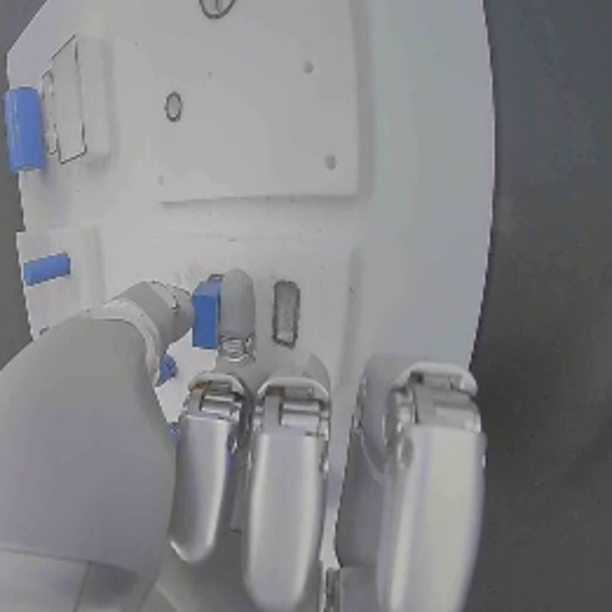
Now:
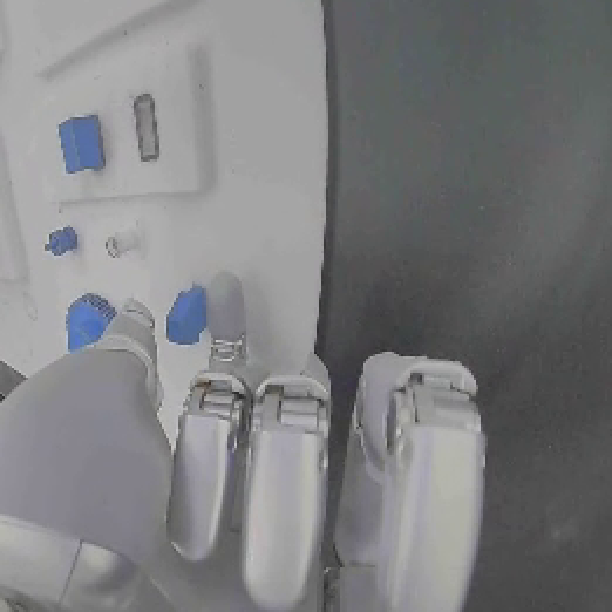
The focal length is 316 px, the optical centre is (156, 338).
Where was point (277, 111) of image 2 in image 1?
[421, 342]
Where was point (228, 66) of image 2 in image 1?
[381, 282]
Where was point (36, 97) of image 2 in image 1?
[148, 220]
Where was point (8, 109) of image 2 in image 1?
[110, 216]
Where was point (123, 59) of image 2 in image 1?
[263, 227]
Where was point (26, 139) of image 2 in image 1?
[131, 256]
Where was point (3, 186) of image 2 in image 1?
[97, 291]
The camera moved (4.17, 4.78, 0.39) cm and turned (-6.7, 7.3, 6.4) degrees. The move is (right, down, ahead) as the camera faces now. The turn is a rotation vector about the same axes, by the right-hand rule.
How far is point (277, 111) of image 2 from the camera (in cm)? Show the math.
Match in image 1: (421, 342)
Lens distortion: too large to triangulate
Estimated depth ≈ 10.3 cm
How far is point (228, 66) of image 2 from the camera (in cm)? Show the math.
Match in image 1: (381, 282)
Lens distortion: too large to triangulate
Estimated depth ≈ 10.6 cm
